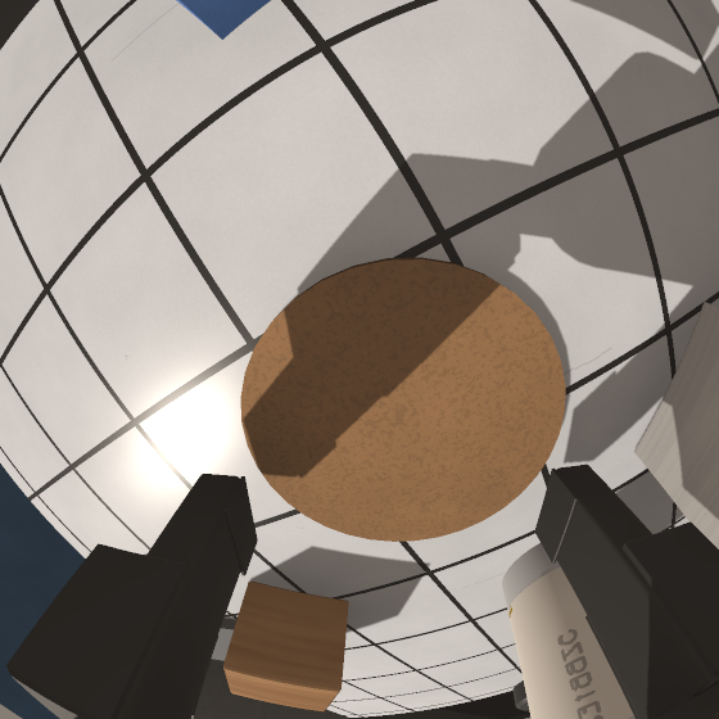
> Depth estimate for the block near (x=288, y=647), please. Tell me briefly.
The depth of the block near (x=288, y=647) is 114 millimetres.
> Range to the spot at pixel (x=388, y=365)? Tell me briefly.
The estimated depth of the spot at pixel (x=388, y=365) from the camera is 92 millimetres.
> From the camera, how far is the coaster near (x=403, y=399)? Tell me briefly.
The estimated depth of the coaster near (x=403, y=399) from the camera is 96 millimetres.
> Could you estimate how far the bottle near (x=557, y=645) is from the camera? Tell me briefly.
The bottle near (x=557, y=645) has a depth from the camera of 85 millimetres.
